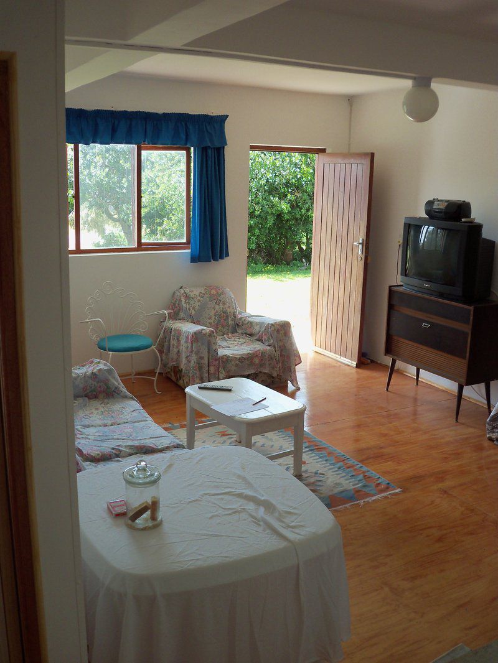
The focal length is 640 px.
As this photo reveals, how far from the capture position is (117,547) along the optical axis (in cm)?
212

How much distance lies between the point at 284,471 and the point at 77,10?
217cm

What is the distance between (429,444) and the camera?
4.49 meters

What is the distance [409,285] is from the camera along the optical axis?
5379 mm

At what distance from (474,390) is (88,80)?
380cm

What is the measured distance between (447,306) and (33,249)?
4032mm

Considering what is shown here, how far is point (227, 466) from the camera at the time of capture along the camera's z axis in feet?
8.85

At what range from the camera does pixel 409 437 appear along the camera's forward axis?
15.1 feet

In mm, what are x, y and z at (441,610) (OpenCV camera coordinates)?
(823, 1196, 2746)

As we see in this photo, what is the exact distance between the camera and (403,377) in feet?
19.6

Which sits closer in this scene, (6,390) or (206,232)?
(6,390)

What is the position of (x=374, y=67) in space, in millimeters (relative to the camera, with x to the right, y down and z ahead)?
(715, -1507, 3656)

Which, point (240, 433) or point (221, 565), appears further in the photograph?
point (240, 433)

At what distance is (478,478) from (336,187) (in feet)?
11.0

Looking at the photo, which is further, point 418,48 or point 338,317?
point 338,317

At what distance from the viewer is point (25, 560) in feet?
5.09

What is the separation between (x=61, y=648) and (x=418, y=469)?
2.93 m

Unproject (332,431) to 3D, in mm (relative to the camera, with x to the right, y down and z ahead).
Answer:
(607, 729, 4680)

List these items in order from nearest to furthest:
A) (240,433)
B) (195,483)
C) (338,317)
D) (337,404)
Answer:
1. (195,483)
2. (240,433)
3. (337,404)
4. (338,317)

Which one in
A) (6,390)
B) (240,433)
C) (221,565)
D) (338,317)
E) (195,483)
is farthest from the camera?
(338,317)

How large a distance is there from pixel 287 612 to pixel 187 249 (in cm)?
428

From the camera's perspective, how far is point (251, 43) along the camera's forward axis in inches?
131

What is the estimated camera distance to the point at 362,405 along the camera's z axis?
5195mm
